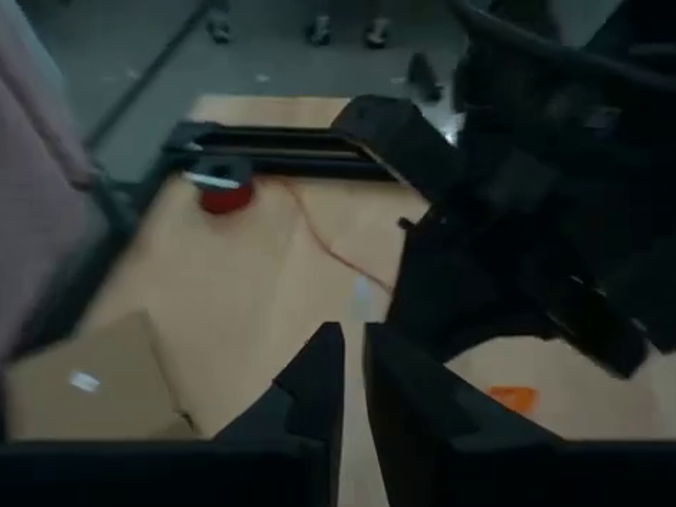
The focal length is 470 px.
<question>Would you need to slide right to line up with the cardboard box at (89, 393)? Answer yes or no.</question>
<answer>no</answer>
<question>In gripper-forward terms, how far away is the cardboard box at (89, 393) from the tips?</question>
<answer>16.6 cm</answer>
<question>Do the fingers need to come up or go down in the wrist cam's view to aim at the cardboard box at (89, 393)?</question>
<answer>down</answer>
